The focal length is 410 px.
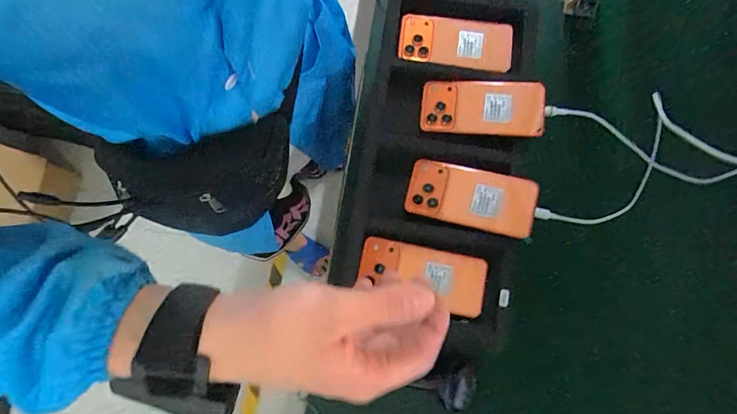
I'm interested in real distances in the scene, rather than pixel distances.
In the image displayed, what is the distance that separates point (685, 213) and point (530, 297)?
219 mm

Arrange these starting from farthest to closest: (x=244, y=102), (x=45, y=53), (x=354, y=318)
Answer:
(x=244, y=102)
(x=45, y=53)
(x=354, y=318)

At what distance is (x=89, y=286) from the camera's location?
0.651 feet

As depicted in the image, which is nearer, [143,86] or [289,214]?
[143,86]

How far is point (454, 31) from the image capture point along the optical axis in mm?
610

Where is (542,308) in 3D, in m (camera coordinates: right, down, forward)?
(0.214, 0.124, 0.512)

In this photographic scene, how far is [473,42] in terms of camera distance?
60.6cm

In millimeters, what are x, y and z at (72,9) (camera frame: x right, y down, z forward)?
(-187, -125, 258)

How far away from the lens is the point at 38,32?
252 mm

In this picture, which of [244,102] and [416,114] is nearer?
[244,102]

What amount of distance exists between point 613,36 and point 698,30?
0.529 ft

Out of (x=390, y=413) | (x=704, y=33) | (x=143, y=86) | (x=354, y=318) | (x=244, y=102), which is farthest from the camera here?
(x=390, y=413)

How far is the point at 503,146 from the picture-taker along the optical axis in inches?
22.40

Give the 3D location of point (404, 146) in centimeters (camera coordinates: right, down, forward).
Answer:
(5.0, -8.5, 58.0)

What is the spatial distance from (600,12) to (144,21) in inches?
29.00

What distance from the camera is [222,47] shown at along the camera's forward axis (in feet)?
1.148

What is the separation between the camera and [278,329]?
0.207 m

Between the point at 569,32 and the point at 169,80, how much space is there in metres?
0.712

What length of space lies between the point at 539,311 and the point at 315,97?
15.73 inches

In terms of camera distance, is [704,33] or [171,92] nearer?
[171,92]

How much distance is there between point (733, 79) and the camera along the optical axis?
49.9 centimetres

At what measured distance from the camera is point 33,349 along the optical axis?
18.1 cm

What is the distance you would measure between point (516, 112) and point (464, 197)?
139 millimetres
